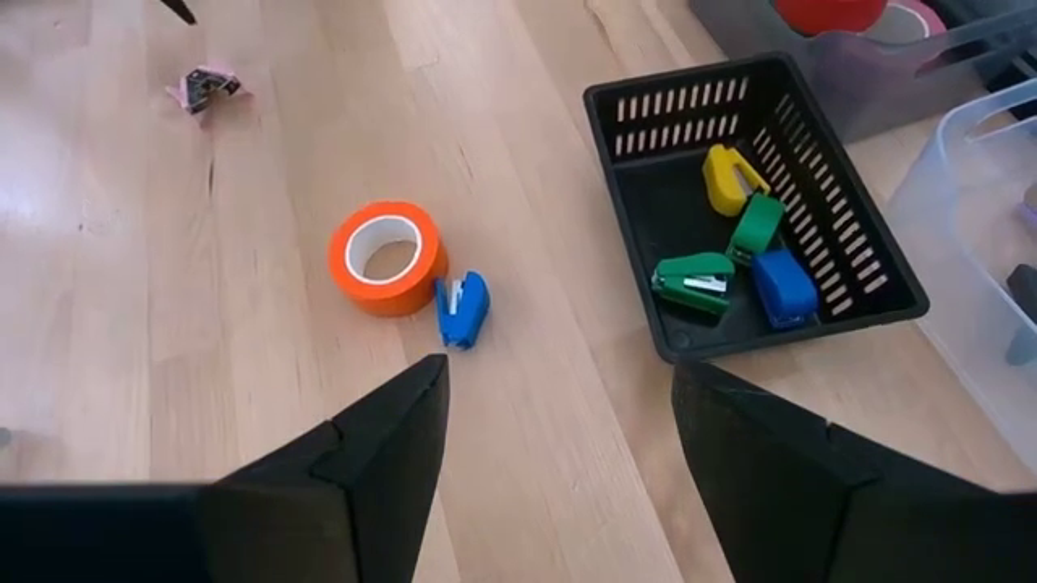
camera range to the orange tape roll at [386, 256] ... 31cm
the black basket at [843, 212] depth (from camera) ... 25cm
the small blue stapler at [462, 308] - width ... 3cm
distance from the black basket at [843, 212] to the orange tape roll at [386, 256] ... 24cm
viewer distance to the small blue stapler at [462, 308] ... 27cm
